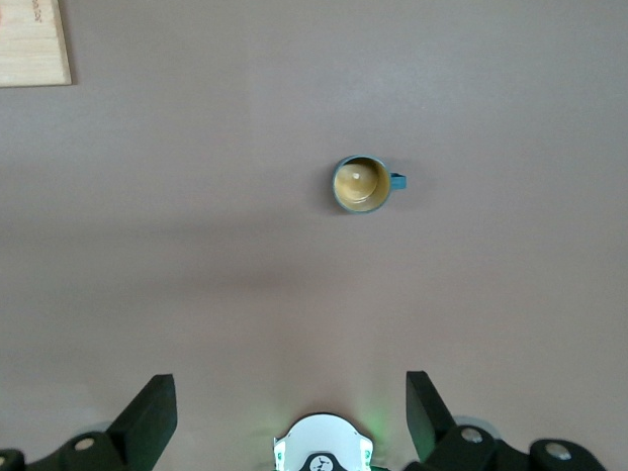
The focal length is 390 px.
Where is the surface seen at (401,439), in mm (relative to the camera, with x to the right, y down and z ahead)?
(170, 395, 750)

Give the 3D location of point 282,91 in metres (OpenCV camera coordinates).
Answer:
(-0.048, -0.222, 0.603)

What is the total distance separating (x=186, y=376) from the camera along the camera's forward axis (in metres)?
0.730

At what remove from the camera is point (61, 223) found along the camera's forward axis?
0.664 meters

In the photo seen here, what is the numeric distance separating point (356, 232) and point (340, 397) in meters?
0.319

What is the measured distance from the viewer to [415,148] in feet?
2.028

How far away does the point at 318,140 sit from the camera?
62.0cm

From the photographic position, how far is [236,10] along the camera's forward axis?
57.7 cm

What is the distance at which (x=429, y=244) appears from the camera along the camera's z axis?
25.77 inches

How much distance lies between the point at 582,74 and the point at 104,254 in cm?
82.2

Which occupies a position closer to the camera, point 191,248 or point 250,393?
point 191,248

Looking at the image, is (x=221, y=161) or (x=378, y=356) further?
(x=378, y=356)

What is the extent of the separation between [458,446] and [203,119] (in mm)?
606

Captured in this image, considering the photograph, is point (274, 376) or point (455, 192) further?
point (274, 376)

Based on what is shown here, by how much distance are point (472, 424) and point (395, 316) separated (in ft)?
0.894

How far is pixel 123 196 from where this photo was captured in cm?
65.0

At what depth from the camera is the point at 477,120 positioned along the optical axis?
0.605 metres
